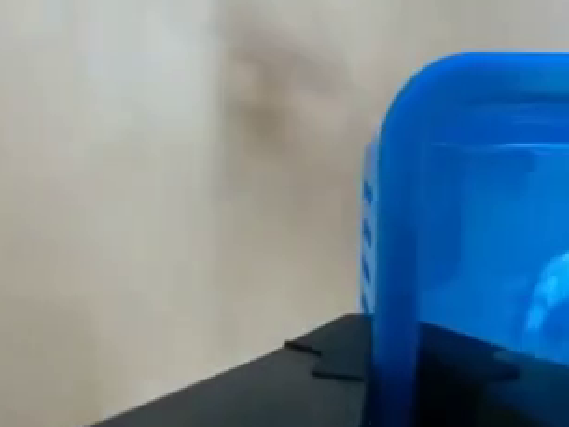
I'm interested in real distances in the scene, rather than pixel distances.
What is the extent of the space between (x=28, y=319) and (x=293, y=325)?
0.103 m

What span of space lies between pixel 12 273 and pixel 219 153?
0.091m

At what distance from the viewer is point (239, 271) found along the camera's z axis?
23.7 centimetres

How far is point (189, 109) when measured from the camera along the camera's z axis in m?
0.226

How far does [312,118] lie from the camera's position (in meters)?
0.228

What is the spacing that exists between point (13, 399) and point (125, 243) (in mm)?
79

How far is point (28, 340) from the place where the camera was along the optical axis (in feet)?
0.781

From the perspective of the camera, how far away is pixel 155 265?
235mm

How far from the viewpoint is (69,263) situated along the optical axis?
234 millimetres

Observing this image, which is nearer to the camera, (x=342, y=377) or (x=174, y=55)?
(x=342, y=377)

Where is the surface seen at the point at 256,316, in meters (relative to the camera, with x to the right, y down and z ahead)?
(-0.011, 0.041, 0.240)

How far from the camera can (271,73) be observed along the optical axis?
0.225 m

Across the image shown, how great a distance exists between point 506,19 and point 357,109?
0.064 metres

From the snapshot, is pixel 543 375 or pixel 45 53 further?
pixel 45 53

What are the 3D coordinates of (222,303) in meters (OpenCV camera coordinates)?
(-0.024, 0.035, 0.238)

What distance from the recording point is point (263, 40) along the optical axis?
0.730 ft

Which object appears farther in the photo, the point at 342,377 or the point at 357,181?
the point at 357,181

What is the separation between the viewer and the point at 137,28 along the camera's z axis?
0.221 metres

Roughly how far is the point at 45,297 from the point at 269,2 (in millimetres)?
139

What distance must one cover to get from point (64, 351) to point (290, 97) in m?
0.132

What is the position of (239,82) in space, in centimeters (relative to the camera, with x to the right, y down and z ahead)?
(-1.6, -4.8, 22.5)
